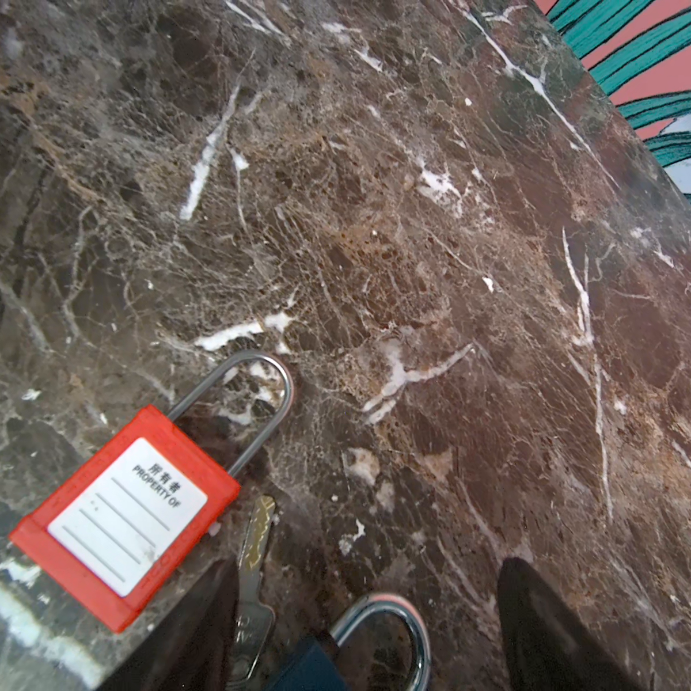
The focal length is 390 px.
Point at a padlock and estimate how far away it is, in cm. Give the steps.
Position in the image: (114, 528)
Edge pixels: (121, 430), (219, 515)
Size in pixels = sqrt((219 - 121)^2 + (515 - 430)^2) = 130 px
True size: about 3.8 cm
Depth = focal length * true size / size in pixels = 390 * 3.8 / 130 = 11.4 cm
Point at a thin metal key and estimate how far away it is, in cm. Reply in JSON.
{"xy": [257, 615], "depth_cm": 13.0}
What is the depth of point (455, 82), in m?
0.272
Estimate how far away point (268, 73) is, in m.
0.213
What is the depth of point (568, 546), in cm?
18.1
